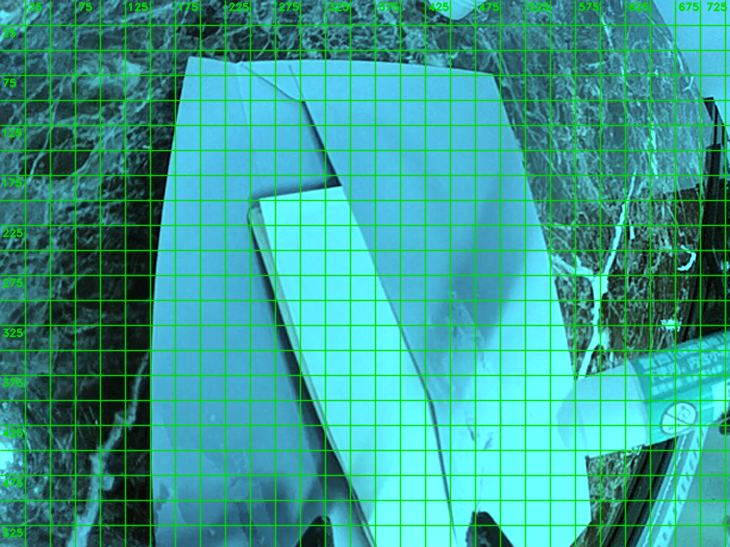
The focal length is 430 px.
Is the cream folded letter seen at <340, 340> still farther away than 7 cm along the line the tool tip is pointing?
no
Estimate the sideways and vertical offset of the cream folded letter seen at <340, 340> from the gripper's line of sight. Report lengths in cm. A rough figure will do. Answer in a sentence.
That's 2 cm to the left and 3 cm up.
